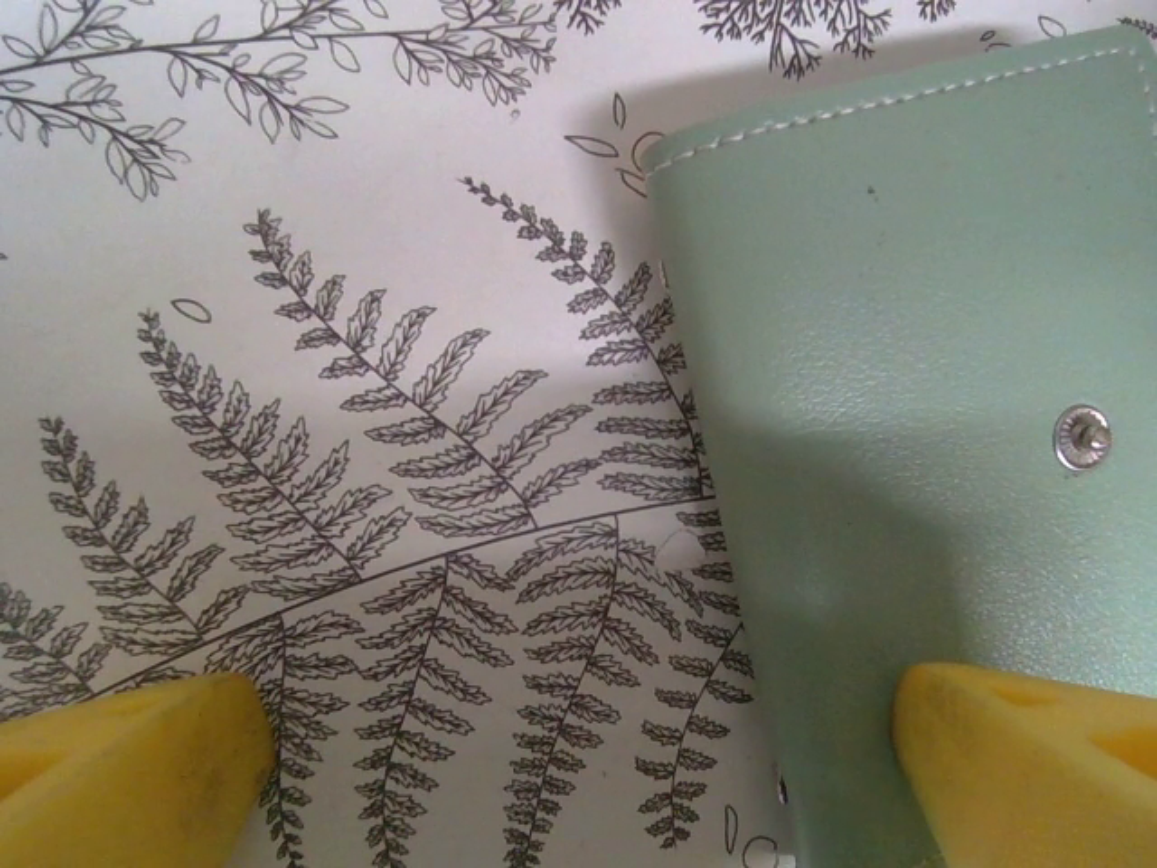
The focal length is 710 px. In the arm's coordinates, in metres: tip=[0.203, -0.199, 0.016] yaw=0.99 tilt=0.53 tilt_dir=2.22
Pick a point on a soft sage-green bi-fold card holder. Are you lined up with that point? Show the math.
Soft sage-green bi-fold card holder: pixel (910, 257)
Going straight down, the gripper lands at: (589, 678)
Offset right in the image ≈ 0.038 m
Offset up in the image ≈ 0.056 m
Image right, in the arm's axes = (cos(yaw), sin(yaw)) = (cos(0.99), sin(0.99)) = (0.549, 0.836)
Image up, in the arm's axes = (-sin(yaw), cos(yaw)) = (-0.836, 0.549)
Move = offset right * image right + offset up * image up = 0.038 * (0.549, 0.836) + 0.056 * (-0.836, 0.549) = (-0.026, 0.063) m
Target = tip + move = (0.203, -0.199) + (-0.026, 0.063) = (0.177, -0.136) m
Distance to move = sqrt((-0.026)^2 + 0.063^2) = 0.068 m
Lined up (within 0.02 m)? 0.068 >= 0.02, so no
